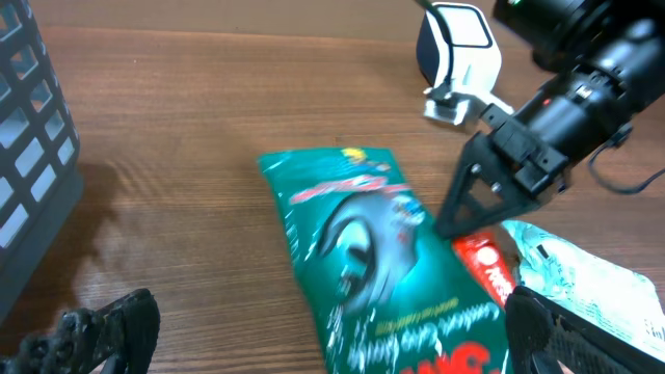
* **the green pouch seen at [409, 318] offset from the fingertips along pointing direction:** 9.0 cm
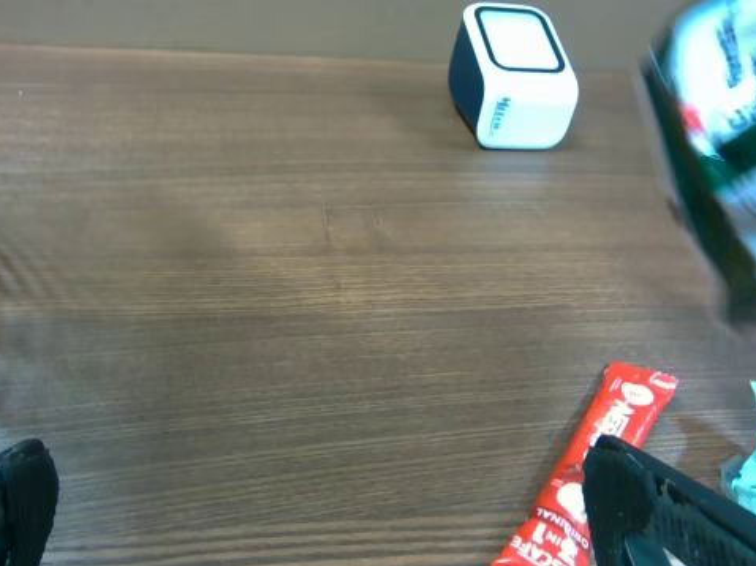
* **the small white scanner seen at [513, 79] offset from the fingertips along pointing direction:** 39.3 cm
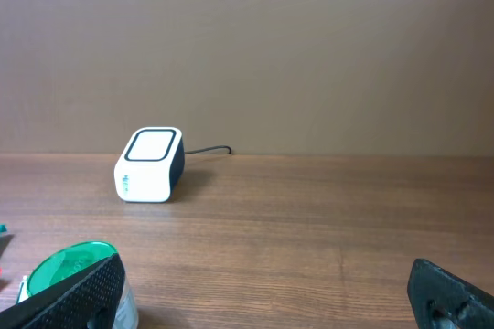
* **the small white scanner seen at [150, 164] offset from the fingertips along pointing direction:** 35.1 cm
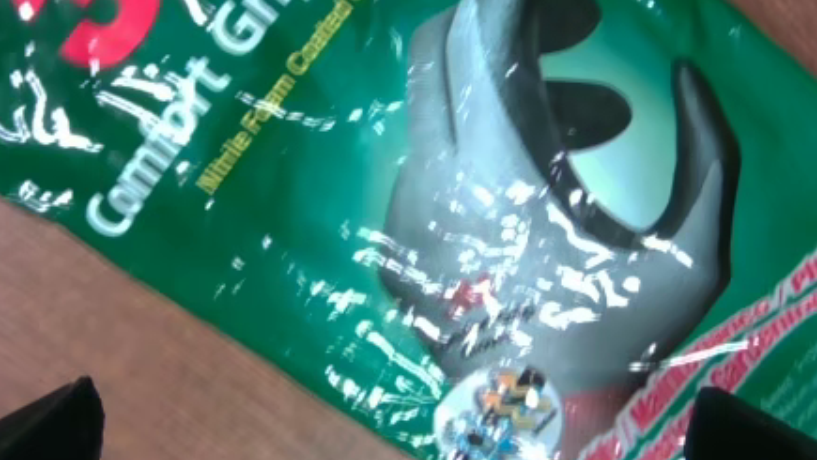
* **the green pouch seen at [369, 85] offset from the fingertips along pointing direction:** 5.3 cm
